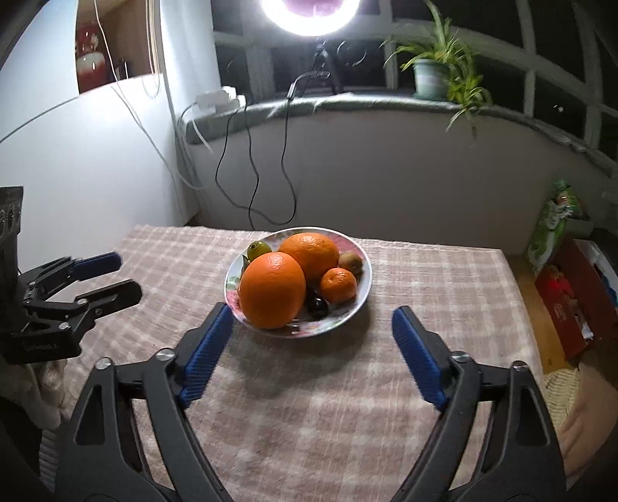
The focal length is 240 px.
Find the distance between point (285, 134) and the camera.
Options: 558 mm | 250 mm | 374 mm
558 mm

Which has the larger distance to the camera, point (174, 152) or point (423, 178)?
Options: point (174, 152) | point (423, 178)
point (174, 152)

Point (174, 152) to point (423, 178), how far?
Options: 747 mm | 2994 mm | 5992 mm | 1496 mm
747 mm

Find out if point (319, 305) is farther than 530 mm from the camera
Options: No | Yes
No

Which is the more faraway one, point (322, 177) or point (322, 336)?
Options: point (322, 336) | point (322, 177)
point (322, 177)

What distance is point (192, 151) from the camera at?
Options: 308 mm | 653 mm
653 mm

